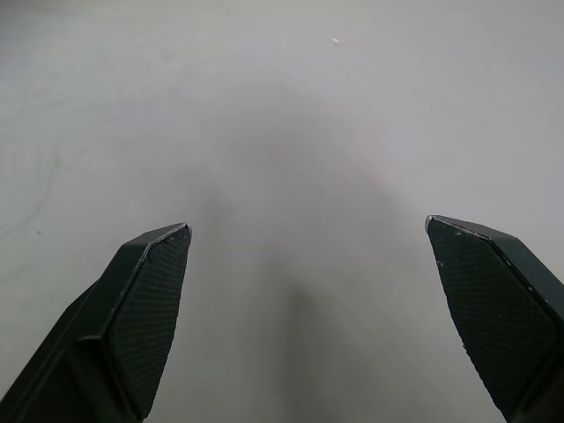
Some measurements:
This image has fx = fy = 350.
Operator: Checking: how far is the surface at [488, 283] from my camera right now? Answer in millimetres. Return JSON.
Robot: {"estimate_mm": 72}
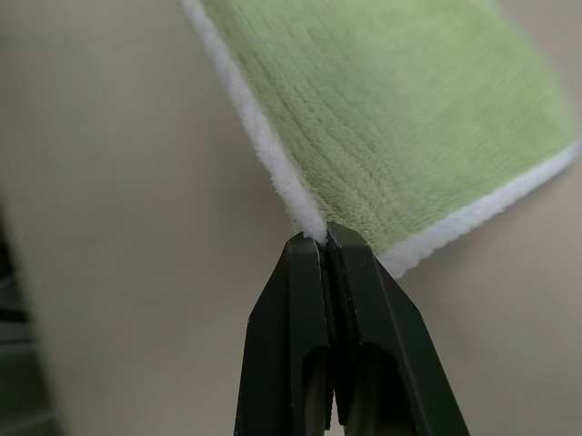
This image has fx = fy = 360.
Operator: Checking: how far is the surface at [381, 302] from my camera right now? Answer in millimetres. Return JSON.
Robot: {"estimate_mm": 63}
